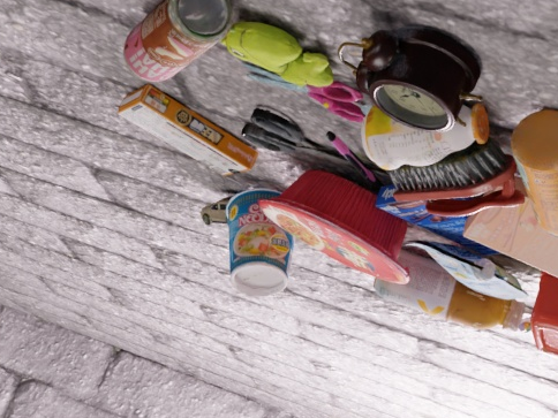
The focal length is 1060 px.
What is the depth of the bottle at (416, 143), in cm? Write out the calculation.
Opposite edges: (361, 138), (489, 135)
Actual size parallel to the image plane ≈ 11.3 cm
Size in the image = √((489 − 361)² + (138 − 135)²) = 128 px
Distance = focal length × actual size ÷ size in the image = 1060 × 11.3 ÷ 128 = 93.6 cm
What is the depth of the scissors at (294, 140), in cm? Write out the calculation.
Opposite edges: (246, 121), (387, 178)
Actual size parallel to the image plane ≈ 16.4 cm
Size in the image = √((387 − 246)² + (178 − 121)²) = 152 px
Distance = focal length × actual size ÷ size in the image = 1060 × 16.4 ÷ 152 = 114.4 cm
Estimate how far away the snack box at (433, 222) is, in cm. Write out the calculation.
Opposite edges: (380, 189), (496, 252)
Actual size parallel to the image plane ≈ 14.1 cm
Size in the image = √((496 − 380)² + (252 − 189)²) = 132 px
Distance = focal length × actual size ÷ size in the image = 1060 × 14.1 ÷ 132 = 113.2 cm
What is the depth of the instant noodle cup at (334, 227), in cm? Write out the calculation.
Opposite edges: (259, 203), (409, 278)
Actual size parallel to the image plane ≈ 19.0 cm
Size in the image = √((409 − 259)² + (278 − 203)²) = 168 px
Distance = focal length × actual size ÷ size in the image = 1060 × 19.0 ÷ 168 = 119.9 cm
